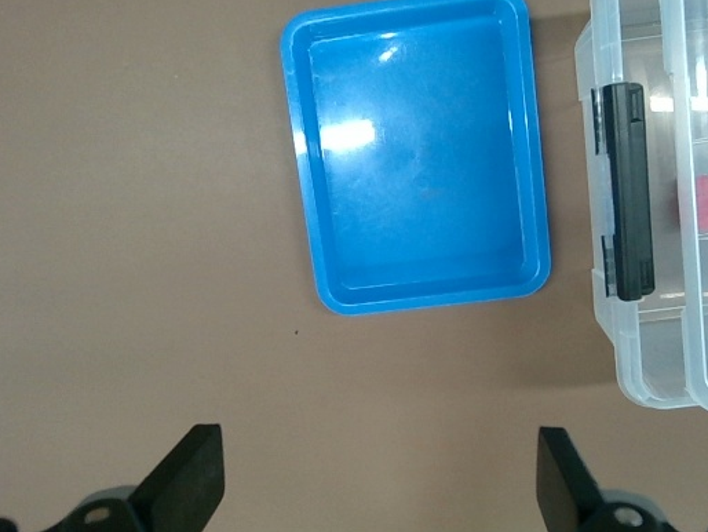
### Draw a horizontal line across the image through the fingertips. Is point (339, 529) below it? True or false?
True.

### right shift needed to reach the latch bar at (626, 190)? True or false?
True.

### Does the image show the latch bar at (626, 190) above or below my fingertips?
Above.

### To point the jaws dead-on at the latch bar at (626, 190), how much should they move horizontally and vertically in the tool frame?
Right: 18.4 centimetres, up: 9.2 centimetres.

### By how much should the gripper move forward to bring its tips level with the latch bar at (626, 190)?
Around 28.1 centimetres.

